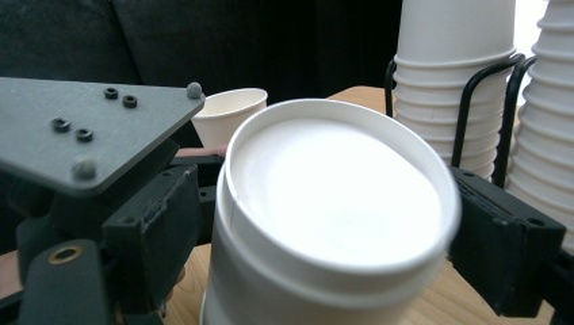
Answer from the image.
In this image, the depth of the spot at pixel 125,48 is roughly 0.996 m.
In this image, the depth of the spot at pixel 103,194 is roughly 0.092 m.
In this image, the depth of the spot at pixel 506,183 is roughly 0.212 m.
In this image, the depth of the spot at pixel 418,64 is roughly 0.225 m.
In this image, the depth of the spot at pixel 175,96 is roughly 0.110 m.
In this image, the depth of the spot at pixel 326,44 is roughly 1.417 m.
